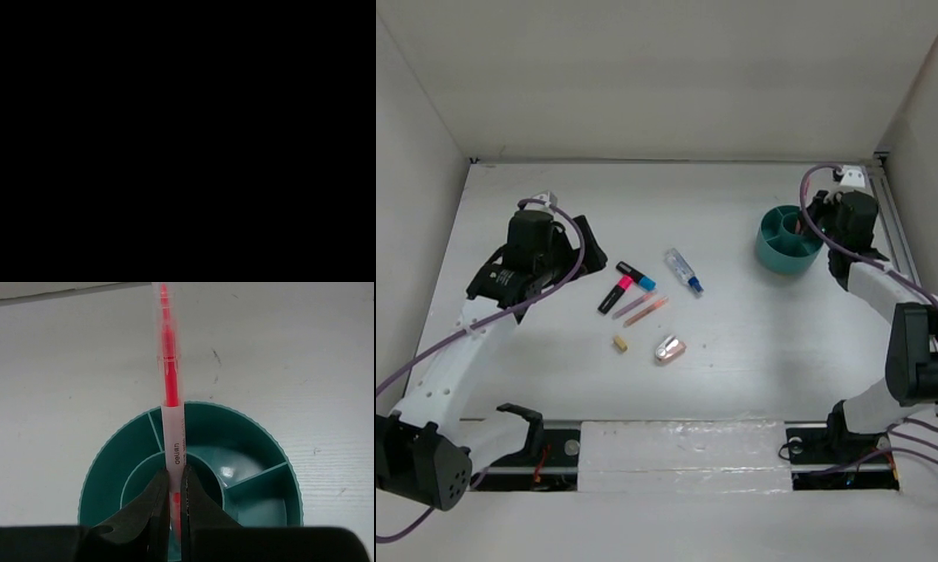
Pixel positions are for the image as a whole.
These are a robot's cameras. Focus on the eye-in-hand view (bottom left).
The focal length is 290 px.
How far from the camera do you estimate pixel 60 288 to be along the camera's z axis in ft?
1.469

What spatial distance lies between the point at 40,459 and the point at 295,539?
0.358 meters

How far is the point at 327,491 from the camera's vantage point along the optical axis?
255 millimetres

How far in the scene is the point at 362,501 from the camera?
0.804ft

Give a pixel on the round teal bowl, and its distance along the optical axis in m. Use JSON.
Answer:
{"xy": [268, 442], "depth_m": 0.194}

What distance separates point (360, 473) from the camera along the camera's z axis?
0.833ft

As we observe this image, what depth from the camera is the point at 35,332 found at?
0.418 meters

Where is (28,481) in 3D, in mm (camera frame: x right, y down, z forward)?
(-182, 68, 331)

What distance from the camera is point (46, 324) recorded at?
41.9cm

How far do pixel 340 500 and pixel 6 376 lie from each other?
0.429m

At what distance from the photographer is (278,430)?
28.6 centimetres

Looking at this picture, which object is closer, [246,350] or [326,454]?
[326,454]

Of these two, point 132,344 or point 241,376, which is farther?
point 132,344

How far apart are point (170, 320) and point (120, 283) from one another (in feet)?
1.178

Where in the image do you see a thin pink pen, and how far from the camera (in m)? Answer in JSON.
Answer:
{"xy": [166, 345], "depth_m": 0.114}

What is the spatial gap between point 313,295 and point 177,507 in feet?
1.022

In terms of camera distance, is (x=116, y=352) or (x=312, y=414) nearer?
(x=312, y=414)

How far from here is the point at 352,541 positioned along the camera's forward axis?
0.032 m

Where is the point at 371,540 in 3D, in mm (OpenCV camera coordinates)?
(152, 98, 233)
